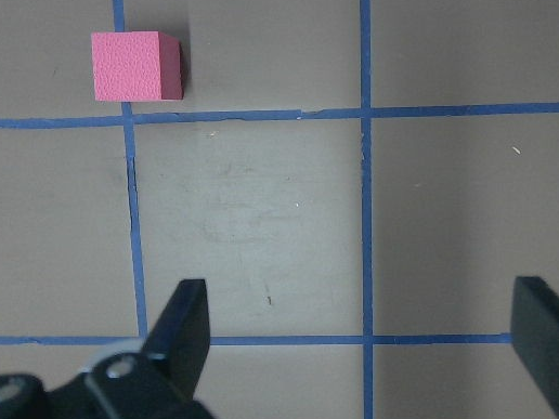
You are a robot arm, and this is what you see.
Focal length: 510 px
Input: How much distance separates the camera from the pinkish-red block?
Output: Close to 0.443m.
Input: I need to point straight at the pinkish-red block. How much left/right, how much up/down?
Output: Approximately 0.183m left and 0.063m up.
